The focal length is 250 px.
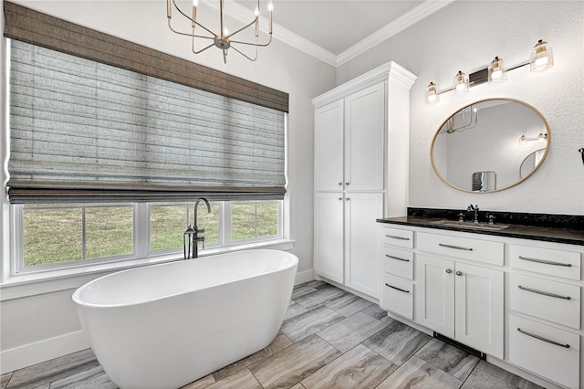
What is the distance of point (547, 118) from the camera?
181 centimetres

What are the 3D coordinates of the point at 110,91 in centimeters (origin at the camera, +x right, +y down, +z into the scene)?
(-140, -79, 190)

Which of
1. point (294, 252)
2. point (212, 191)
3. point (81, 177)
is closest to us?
point (81, 177)

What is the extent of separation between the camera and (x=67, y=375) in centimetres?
157

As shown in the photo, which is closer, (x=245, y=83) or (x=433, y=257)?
(x=433, y=257)

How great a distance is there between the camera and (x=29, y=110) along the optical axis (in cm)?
165

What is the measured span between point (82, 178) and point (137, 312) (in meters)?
1.17

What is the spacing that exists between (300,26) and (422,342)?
10.8 ft

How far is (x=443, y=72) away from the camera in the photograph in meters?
2.37

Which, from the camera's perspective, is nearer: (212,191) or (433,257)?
(433,257)

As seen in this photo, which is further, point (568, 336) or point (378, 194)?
point (378, 194)

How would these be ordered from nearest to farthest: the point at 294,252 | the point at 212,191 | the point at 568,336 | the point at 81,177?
the point at 568,336, the point at 81,177, the point at 212,191, the point at 294,252

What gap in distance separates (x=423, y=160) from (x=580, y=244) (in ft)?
4.51

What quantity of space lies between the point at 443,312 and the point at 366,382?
0.79 m

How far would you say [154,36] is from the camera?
210 cm

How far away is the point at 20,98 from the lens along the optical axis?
1625 millimetres

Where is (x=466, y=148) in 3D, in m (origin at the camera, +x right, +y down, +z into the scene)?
(1.58, -0.42, 2.22)

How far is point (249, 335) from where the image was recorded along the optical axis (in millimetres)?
1682

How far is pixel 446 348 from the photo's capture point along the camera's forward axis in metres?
1.81

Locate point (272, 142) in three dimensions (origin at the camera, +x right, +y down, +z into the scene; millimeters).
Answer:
(-226, -595, 2838)

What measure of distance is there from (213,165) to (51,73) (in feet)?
4.15

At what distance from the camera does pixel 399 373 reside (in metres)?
1.58

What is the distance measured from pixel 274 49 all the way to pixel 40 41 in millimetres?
2000
